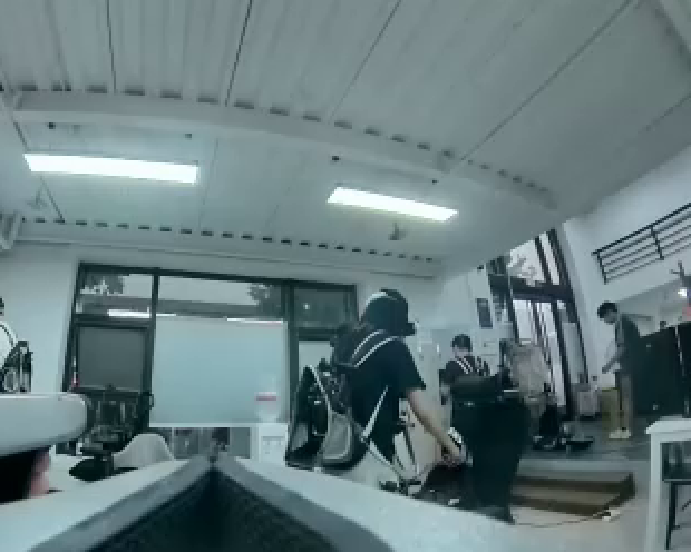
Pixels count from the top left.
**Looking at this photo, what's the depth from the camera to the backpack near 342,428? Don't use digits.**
One hundred twenty-four centimetres

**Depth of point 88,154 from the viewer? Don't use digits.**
One hundred seventy-five centimetres

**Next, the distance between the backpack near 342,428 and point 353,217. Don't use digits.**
Two hundred ninety-five centimetres

